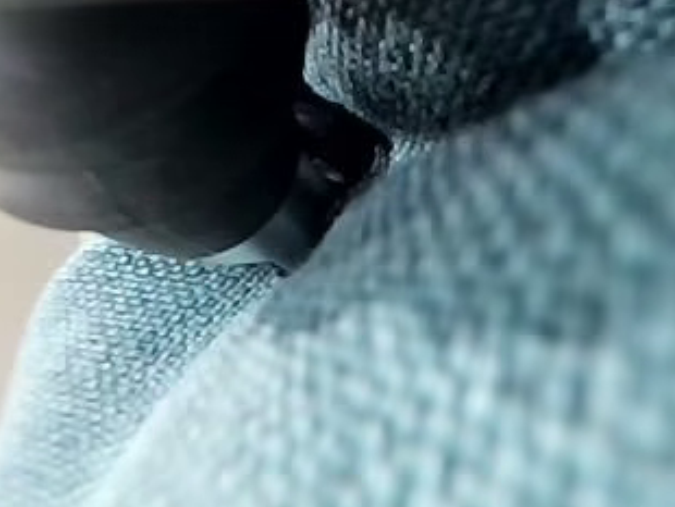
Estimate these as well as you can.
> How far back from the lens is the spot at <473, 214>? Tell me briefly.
The range from the camera to the spot at <473, 214> is 0.062 m.
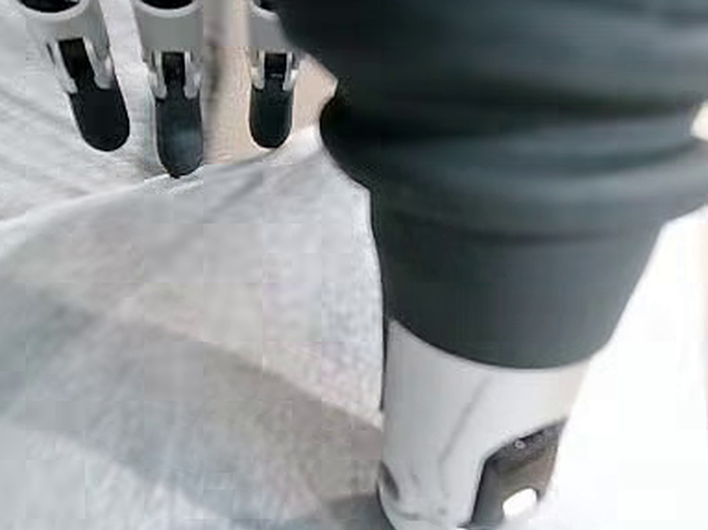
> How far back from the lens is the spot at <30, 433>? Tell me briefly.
The range from the camera to the spot at <30, 433> is 0.103 m.
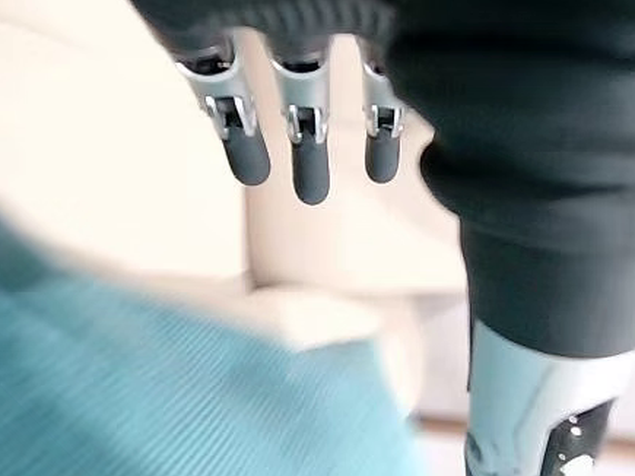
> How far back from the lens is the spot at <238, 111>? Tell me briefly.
The range from the camera to the spot at <238, 111> is 0.151 m.
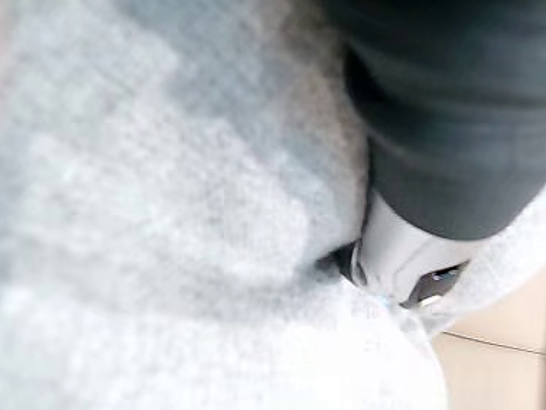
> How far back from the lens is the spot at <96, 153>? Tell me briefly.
The range from the camera to the spot at <96, 153> is 0.066 m.
